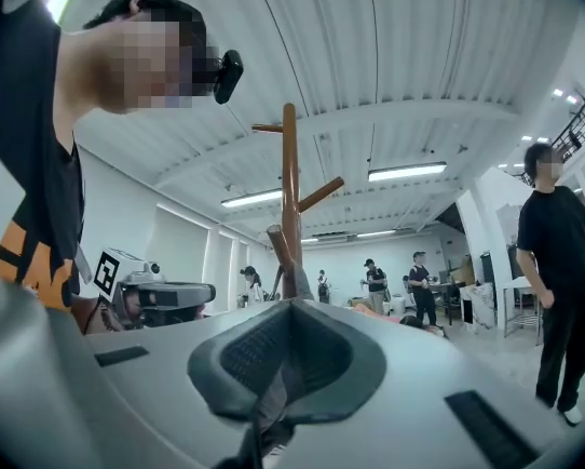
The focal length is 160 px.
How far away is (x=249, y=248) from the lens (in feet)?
16.613

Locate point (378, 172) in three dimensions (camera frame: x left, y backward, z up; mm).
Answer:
(-1150, -1925, 814)

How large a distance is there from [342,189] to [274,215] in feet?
5.140

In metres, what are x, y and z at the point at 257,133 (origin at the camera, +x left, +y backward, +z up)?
(0.415, -1.666, 1.167)

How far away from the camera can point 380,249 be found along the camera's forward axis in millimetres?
4765

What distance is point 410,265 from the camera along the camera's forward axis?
4.528m

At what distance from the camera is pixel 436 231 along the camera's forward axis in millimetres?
4393

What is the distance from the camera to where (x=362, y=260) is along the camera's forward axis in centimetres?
481.4

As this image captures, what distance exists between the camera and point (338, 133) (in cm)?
170.4

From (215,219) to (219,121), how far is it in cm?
261.2

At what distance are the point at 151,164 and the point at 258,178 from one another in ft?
5.855

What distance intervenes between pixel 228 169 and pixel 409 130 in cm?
261.9

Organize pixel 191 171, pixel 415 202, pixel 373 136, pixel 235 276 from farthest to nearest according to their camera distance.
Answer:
pixel 235 276
pixel 415 202
pixel 191 171
pixel 373 136

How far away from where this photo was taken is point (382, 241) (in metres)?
4.784

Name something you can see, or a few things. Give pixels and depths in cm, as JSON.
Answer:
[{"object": "rack", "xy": [289, 192], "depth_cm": 27.7}]

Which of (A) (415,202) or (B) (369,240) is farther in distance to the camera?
(B) (369,240)

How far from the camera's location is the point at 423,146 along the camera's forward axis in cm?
177.4

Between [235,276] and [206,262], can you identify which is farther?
[235,276]
